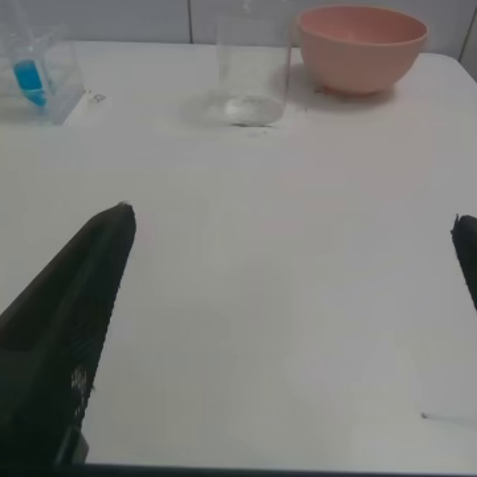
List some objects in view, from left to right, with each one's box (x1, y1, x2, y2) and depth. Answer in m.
1. clear glass beaker: [217, 0, 292, 126]; 0.415 m
2. pink bowl: [297, 5, 428, 95]; 0.437 m

